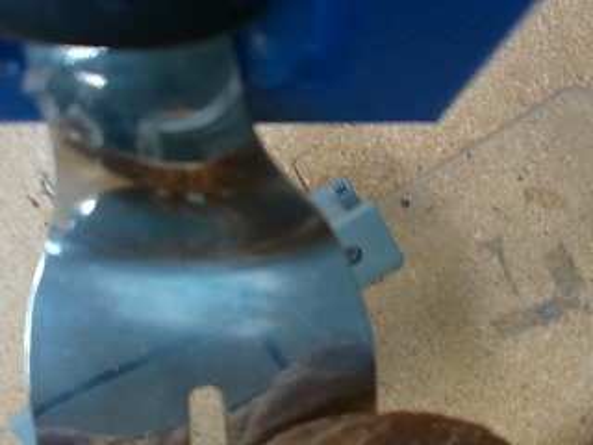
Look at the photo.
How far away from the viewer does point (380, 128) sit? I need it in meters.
0.239 meters
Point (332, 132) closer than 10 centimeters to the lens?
Nope
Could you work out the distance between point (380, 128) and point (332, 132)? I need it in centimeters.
2.0 centimeters
